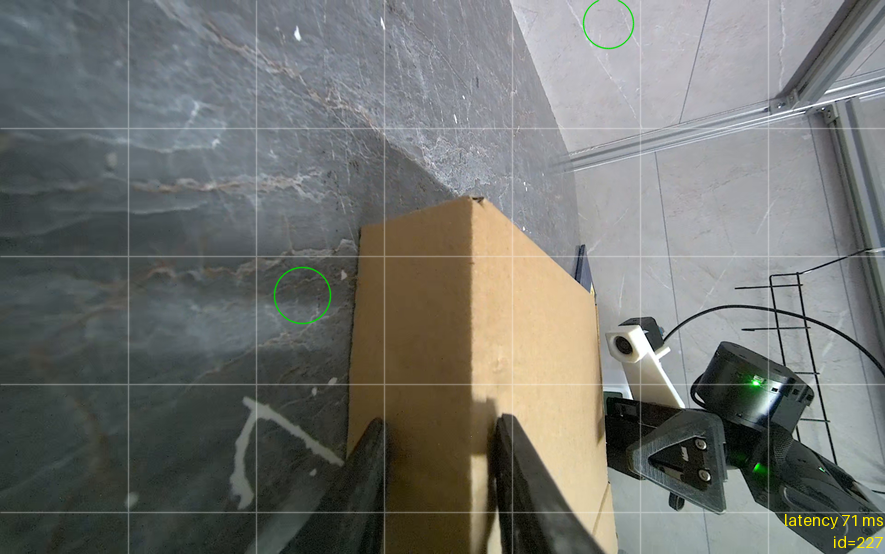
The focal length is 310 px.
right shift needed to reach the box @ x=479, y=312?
Yes
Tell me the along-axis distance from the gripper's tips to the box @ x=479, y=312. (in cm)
1.5
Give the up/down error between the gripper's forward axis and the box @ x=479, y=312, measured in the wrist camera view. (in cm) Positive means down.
-3.4
